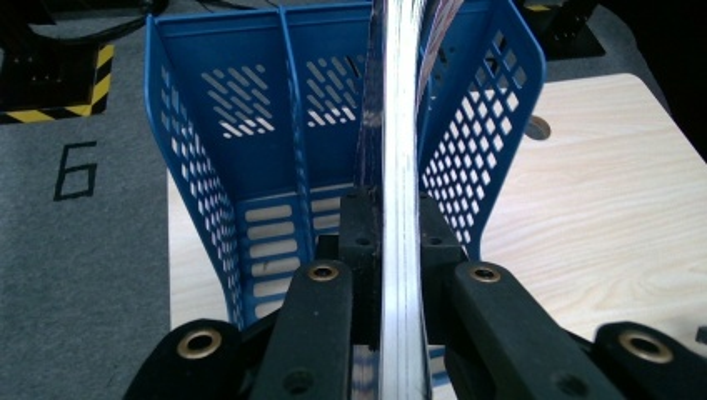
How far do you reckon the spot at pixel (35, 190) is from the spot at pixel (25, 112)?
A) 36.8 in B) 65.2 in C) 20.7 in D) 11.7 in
D
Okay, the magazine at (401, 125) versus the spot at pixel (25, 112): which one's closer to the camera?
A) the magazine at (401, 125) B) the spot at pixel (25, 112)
A
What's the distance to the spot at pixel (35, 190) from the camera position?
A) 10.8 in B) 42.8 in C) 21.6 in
B
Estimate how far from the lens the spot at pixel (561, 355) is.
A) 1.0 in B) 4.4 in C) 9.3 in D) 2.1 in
D
